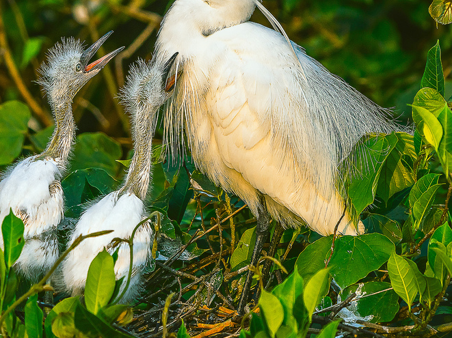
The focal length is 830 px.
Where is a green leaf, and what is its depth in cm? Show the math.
Pixel: (346, 257)
Edge pixels: (295, 264), (394, 249)
Span in pixels = √((394 − 295)² + (264 − 249)²) = 100 px
Real span ≈ 8.6 cm
Depth = focal length × real span ÷ span in pixels = 830 × 8.6 ÷ 100 = 71.4 cm
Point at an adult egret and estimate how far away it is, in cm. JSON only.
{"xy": [259, 106], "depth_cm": 83.7}
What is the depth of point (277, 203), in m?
0.867
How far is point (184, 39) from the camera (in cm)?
87.8
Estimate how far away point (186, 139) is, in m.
0.918
